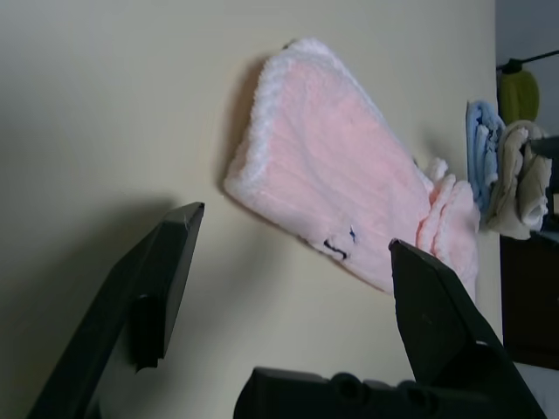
what depth is the point at <122, 45> at
14.7 cm
what depth is the point at <347, 292> at
25.0 cm
what depth is the point at <302, 132> at
19.3 cm
what depth is the point at <29, 348> at
11.7 cm
